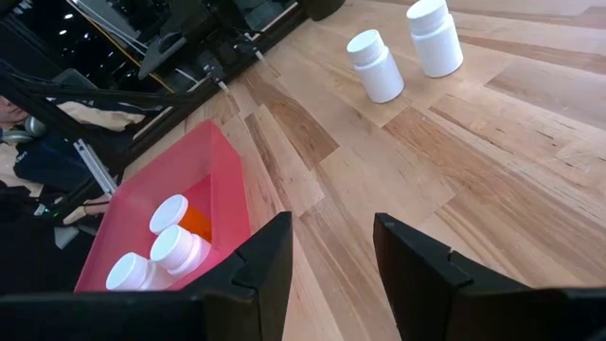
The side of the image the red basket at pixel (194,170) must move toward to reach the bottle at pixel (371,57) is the right.
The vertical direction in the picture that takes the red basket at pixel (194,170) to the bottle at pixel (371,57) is up.
